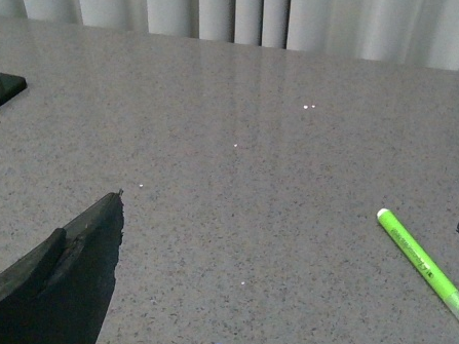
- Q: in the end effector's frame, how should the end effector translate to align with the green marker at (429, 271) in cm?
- right: 14.4 cm, then down: 21.5 cm
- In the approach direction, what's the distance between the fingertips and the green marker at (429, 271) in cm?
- roughly 15.6 cm
